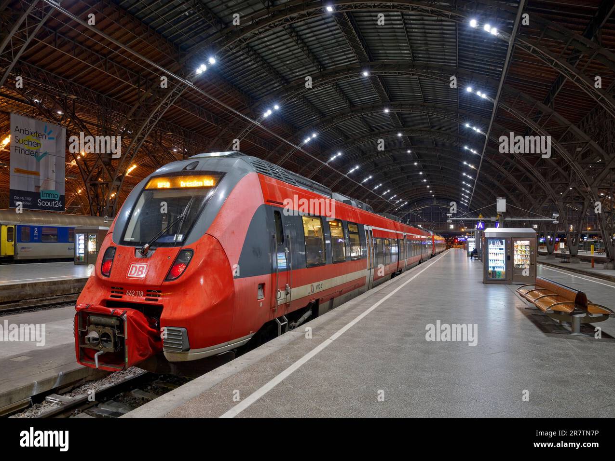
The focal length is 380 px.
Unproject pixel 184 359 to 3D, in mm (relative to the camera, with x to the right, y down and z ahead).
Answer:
(-1527, 1615, 4788)

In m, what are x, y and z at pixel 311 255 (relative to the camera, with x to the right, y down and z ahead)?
(0.08, 0.53, 8.02)

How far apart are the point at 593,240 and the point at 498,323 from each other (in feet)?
225

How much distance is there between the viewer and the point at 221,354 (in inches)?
221

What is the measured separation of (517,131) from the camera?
28385 millimetres

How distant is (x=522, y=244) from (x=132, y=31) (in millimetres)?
19823

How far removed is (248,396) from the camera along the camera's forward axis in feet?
13.1

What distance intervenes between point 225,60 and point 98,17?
7.17 m

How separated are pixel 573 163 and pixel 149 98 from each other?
25538 millimetres

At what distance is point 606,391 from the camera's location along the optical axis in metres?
4.22

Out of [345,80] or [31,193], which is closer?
[31,193]

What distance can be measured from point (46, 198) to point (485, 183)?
50866 mm

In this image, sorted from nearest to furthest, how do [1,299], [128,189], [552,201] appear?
[1,299] < [552,201] < [128,189]

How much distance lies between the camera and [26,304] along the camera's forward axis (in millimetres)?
12133

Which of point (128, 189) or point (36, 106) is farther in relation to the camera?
point (128, 189)

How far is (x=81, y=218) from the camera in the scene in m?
27.4

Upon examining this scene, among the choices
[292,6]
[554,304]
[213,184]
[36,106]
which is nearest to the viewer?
[213,184]

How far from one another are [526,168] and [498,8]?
22451mm

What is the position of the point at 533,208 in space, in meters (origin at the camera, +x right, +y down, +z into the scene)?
(23.62, -2.29, 40.02)

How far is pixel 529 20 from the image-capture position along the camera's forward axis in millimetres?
15282

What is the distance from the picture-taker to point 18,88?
20553mm

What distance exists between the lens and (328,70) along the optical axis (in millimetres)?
25588

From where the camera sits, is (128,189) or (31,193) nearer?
(31,193)
